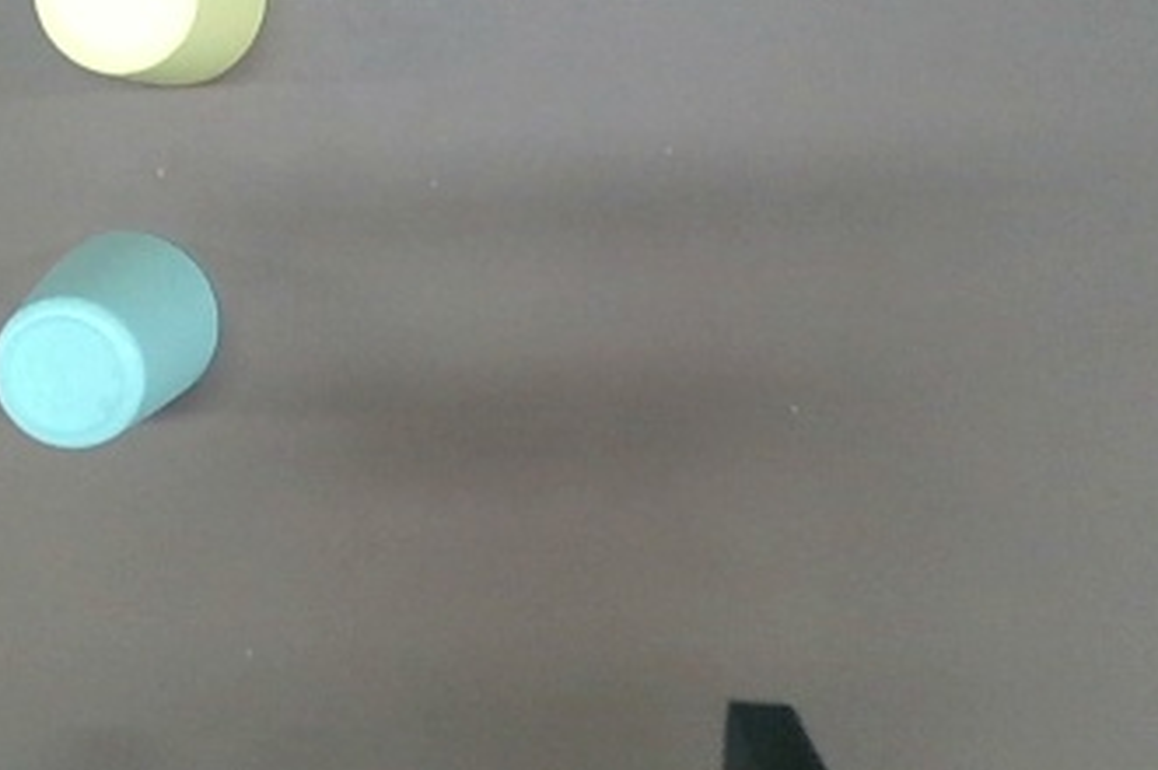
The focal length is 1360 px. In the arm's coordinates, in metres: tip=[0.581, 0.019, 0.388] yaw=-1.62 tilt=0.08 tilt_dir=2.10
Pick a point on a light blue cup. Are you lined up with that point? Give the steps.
Light blue cup: pixel (113, 337)
Where the gripper would land: (454, 235)
Error right in the picture ≈ -0.117 m
Error up in the picture ≈ -0.024 m
Picture right, in the arm's axes = (cos(yaw), sin(yaw)) = (cos(-1.62), sin(-1.62)) = (-0.049, -0.999)
Picture up, in the arm's axes = (-sin(yaw), cos(yaw)) = (0.999, -0.049)
Move = error right × picture right + error up × picture up = -0.117 × (-0.049, -0.999) + (-0.024) × (0.999, -0.049) = (-0.018, 0.118) m
Goal = tip + move = (0.581, 0.019) + (-0.018, 0.118) = (0.563, 0.137) m
Distance to move = √((-0.018)² + 0.118²) = 0.119 m
Lined up (within 0.02 m)? 0.119 ≥ 0.02, so no
